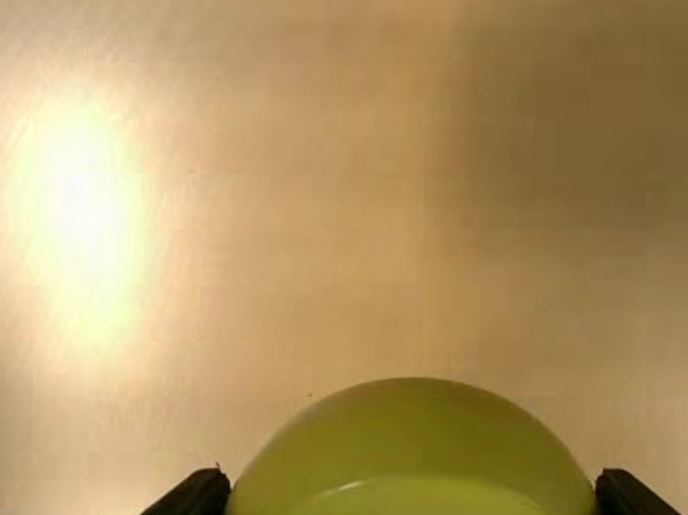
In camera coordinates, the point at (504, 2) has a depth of 13 centimeters.
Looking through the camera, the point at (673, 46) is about 13 centimeters away.
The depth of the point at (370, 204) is 15 centimeters.
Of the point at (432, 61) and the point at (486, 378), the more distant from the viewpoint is the point at (486, 378).
